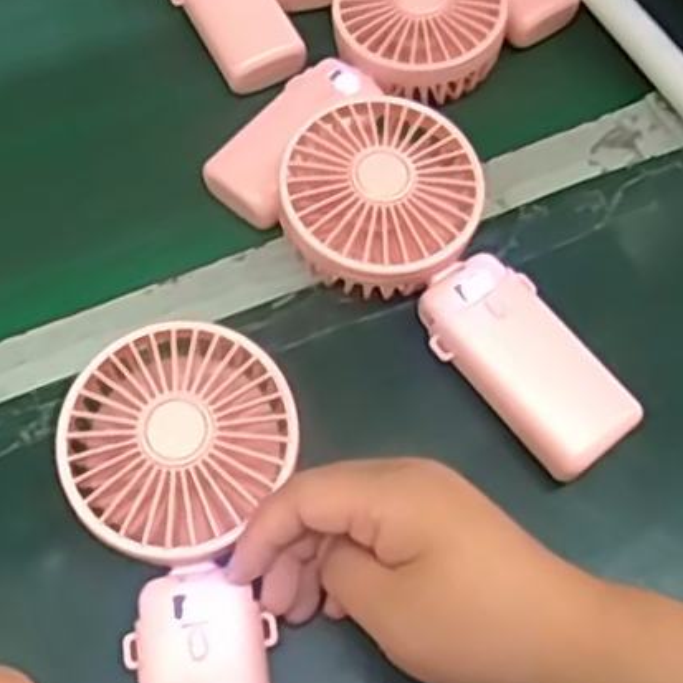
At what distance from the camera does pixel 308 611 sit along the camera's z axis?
376 mm

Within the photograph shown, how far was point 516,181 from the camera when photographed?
19.09 inches

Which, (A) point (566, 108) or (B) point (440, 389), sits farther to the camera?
(A) point (566, 108)

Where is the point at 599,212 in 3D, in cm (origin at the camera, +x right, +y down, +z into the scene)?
(12.0, -6.1, 46.3)

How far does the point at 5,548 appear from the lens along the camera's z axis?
39.6 cm

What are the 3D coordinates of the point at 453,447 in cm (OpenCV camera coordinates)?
(4.6, 4.3, 42.3)

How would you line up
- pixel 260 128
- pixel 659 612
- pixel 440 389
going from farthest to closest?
pixel 260 128 → pixel 440 389 → pixel 659 612

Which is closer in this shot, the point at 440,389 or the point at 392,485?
the point at 392,485

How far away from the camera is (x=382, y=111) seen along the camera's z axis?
43.5cm

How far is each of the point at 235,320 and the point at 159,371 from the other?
6.6 centimetres

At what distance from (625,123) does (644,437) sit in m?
0.17

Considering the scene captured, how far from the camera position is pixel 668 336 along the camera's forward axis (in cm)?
44.3

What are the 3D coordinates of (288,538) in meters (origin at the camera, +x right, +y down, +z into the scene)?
(-0.019, 0.067, 0.352)

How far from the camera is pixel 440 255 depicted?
41.3 cm

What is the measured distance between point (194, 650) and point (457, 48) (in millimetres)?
298

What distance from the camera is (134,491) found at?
36.6cm

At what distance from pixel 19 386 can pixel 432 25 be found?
259 mm

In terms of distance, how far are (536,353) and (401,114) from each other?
0.401 ft

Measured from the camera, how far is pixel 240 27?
0.50 meters

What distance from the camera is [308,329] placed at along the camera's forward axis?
44.1 cm

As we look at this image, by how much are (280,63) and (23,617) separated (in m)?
0.29

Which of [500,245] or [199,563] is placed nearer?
[199,563]

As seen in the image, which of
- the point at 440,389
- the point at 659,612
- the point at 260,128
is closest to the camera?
the point at 659,612
